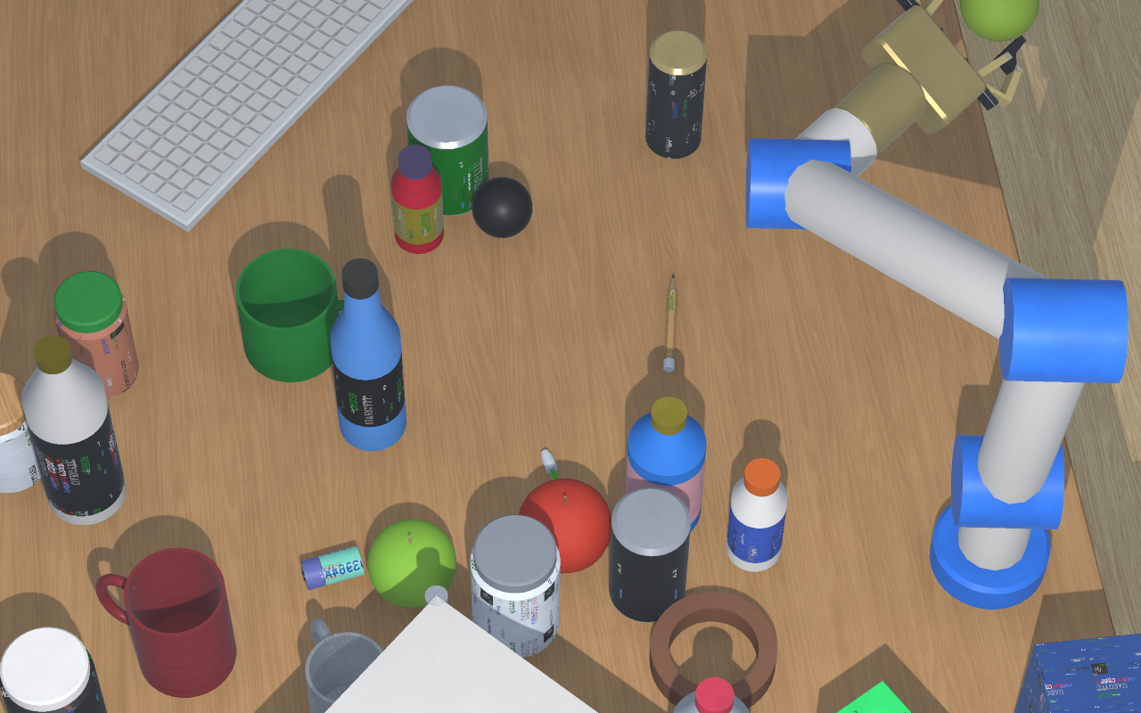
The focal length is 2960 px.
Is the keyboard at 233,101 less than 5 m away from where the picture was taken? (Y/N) Y
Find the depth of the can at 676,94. ~2.73 m
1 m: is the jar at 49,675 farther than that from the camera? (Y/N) Y
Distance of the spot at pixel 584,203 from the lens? ~2.78 m
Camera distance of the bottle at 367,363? ~2.51 m
